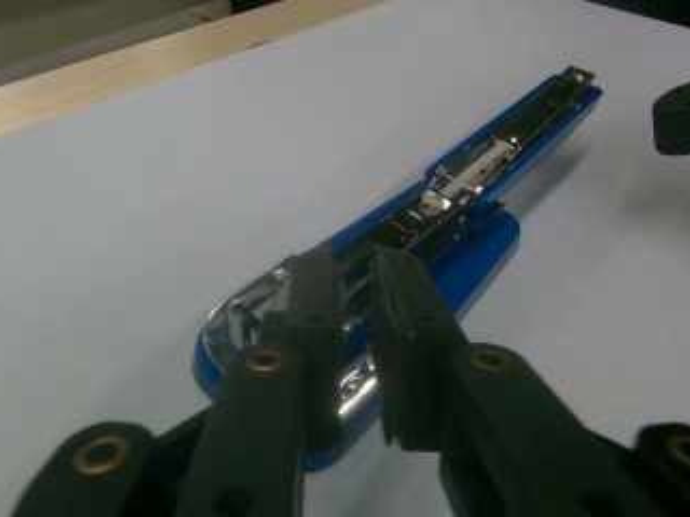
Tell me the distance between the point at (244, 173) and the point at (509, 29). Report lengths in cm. Approx. 26.4 centimetres
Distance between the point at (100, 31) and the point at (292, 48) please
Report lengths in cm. Approx. 125.9 centimetres
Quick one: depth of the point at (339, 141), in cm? Approx. 24.2 centimetres
